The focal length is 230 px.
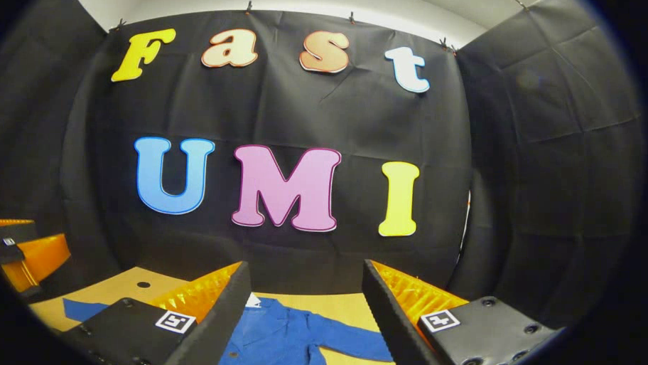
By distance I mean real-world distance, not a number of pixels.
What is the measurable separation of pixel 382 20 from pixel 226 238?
58.31 inches

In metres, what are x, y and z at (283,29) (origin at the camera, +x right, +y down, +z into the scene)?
(-0.168, -0.803, 0.826)

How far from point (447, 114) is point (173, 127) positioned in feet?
3.875

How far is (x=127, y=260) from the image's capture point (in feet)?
2.241

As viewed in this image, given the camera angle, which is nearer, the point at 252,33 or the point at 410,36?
the point at 252,33

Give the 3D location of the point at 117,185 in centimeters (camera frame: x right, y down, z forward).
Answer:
(-85.4, 3.5, 66.3)

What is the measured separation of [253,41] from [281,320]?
122.0cm

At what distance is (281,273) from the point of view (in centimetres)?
78.9

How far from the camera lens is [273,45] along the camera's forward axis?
0.801 metres

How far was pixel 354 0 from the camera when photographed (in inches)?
38.57

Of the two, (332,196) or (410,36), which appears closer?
(332,196)

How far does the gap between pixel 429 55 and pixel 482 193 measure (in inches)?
32.40

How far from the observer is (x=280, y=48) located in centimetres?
80.8

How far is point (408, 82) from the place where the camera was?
0.896 meters

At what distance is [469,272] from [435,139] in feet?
2.292

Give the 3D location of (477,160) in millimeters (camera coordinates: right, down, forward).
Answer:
(720, -100, 890)

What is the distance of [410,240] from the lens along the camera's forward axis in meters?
0.844

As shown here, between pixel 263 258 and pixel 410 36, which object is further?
pixel 410 36

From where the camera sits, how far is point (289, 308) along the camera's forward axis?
0.652 m

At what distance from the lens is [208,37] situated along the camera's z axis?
2.449ft

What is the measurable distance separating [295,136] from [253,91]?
266 millimetres
